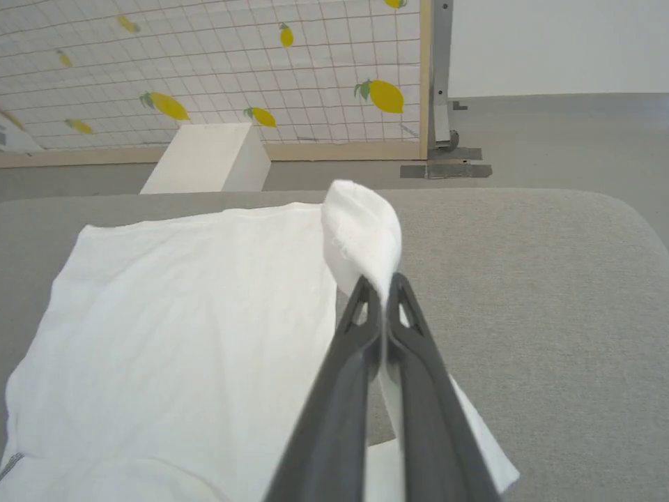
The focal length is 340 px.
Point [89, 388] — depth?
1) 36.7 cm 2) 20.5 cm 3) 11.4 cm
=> 1)
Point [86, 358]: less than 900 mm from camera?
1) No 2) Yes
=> 2)
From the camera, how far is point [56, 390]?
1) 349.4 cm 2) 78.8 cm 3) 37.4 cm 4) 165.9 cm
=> 3)
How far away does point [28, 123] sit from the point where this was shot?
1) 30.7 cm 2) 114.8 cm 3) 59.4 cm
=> 2)
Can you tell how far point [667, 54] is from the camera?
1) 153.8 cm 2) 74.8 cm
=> 2)
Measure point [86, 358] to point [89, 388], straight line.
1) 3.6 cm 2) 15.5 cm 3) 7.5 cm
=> 1)
